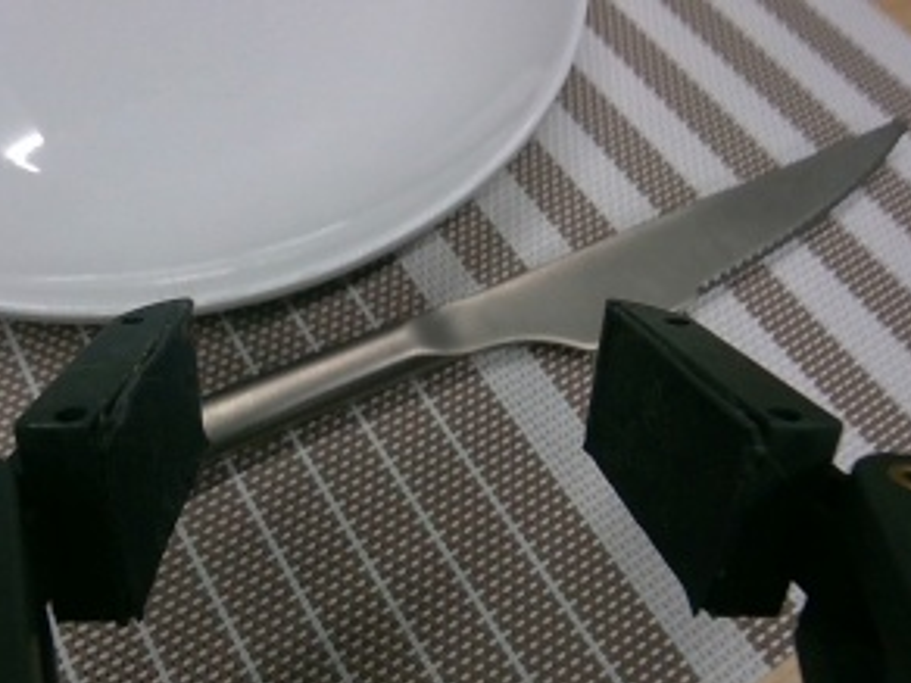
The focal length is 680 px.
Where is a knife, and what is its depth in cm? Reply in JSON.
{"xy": [572, 297], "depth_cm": 14.8}
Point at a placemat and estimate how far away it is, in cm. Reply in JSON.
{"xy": [447, 597], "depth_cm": 12.6}
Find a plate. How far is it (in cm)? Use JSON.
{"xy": [135, 141], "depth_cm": 16.6}
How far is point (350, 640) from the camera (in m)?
0.123
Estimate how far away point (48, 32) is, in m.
0.179
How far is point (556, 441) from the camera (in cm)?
13.9
